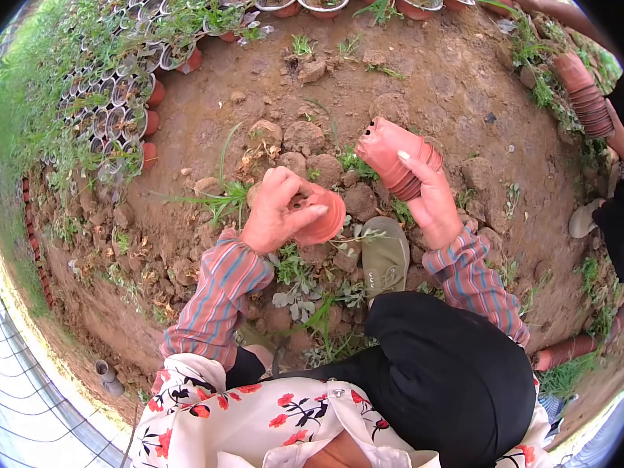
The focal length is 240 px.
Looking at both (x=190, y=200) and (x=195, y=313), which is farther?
(x=190, y=200)

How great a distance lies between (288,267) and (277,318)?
16.5 cm

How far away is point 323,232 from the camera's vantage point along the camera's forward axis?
370 mm

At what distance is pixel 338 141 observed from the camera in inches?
17.97

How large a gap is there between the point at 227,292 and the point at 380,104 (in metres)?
0.400

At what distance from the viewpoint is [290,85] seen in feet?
1.413

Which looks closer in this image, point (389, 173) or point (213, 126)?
point (389, 173)

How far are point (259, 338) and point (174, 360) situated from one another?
0.306m

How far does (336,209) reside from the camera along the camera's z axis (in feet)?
1.195

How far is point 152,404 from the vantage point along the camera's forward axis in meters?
0.167

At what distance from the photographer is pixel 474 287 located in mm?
256

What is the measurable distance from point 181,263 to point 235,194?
0.255 m

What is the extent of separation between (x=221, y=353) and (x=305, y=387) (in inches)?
5.66

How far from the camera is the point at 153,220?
0.580 meters

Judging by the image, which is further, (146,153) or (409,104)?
(146,153)

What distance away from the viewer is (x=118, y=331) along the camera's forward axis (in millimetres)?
834

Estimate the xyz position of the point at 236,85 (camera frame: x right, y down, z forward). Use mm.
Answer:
(-161, -331, 437)

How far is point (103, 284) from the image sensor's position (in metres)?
0.726

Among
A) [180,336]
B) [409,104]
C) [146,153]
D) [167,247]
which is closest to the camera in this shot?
[180,336]

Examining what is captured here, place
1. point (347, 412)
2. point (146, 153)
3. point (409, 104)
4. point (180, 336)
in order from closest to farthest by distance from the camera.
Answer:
point (347, 412)
point (180, 336)
point (409, 104)
point (146, 153)

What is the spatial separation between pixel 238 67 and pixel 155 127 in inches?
10.41

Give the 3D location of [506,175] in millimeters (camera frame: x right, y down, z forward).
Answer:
(466, -146, 419)

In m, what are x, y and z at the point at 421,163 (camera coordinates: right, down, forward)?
(0.140, -0.090, 0.273)
